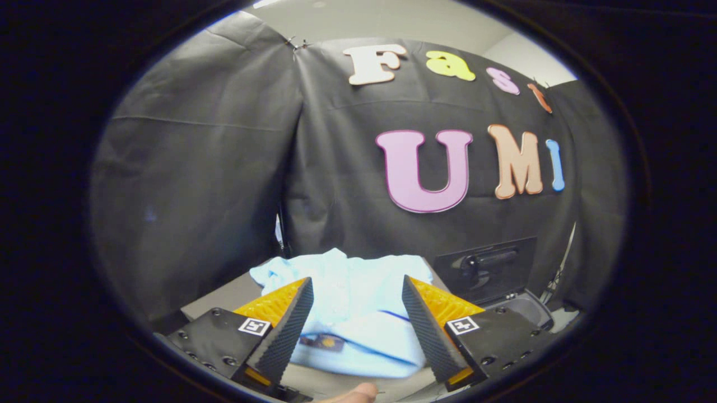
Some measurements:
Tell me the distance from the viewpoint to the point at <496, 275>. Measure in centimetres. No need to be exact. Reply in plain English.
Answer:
The camera's distance to the point at <496, 275> comes out to 37cm.
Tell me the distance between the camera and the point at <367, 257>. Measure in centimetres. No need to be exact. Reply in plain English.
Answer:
From the viewpoint of this photo, the point at <367, 257> is 63cm away.
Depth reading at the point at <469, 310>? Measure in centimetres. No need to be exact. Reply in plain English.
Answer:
The depth of the point at <469, 310> is 8cm.
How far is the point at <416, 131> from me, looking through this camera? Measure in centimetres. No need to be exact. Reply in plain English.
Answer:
From the lens, the point at <416, 131> is about 53cm away.
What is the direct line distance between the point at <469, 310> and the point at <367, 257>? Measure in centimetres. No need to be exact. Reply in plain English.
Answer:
As the crow flies, the point at <469, 310> to the point at <367, 257> is 57cm.
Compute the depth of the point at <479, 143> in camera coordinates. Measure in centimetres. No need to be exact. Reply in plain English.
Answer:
Relative to the camera, the point at <479, 143> sits at a depth of 50cm.
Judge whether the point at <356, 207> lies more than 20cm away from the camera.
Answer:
Yep
